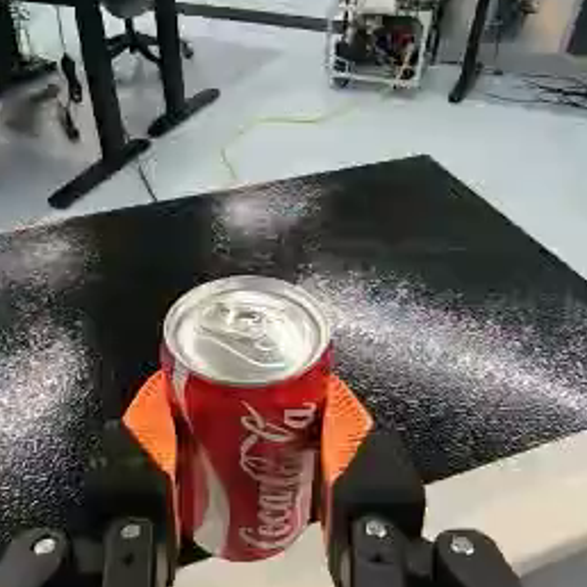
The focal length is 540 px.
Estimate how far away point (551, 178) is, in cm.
219.3
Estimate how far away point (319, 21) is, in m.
3.914
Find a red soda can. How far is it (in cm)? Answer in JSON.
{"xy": [246, 340], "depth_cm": 17.2}
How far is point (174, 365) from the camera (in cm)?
16.7
